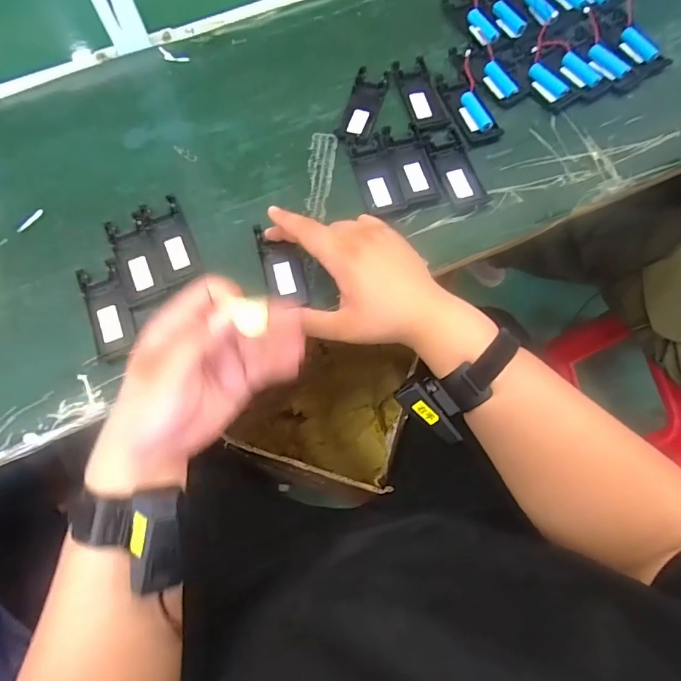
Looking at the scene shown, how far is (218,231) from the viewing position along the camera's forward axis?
0.465 metres

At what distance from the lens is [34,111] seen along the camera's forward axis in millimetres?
517

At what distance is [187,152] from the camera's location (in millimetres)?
505

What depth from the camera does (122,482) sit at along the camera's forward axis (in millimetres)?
311

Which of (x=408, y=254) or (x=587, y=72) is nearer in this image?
(x=408, y=254)

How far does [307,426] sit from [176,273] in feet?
2.264

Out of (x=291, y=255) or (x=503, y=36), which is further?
(x=503, y=36)

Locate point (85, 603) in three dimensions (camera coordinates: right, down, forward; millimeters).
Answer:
(-177, 182, 314)

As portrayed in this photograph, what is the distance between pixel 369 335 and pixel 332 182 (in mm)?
193

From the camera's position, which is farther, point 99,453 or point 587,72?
point 587,72

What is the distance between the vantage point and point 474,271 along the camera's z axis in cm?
127.0

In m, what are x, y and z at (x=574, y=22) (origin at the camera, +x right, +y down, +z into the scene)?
(0.285, -0.386, 0.551)

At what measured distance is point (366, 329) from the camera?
1.281ft

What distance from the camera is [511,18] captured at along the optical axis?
1.795 ft

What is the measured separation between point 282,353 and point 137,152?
1.126 feet

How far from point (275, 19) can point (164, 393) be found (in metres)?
0.500

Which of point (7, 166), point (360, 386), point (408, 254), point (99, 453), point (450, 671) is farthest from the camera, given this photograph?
point (360, 386)

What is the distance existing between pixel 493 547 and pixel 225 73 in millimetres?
578

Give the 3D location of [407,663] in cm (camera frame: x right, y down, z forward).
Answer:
(3.9, 18.8, 26.4)

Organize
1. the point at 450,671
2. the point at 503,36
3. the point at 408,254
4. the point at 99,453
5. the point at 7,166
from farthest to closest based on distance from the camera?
the point at 503,36 > the point at 7,166 > the point at 408,254 > the point at 99,453 > the point at 450,671

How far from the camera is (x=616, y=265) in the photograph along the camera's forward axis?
2.223ft

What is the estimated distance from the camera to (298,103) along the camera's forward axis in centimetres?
53.2

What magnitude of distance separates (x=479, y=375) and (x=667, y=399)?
56.8cm
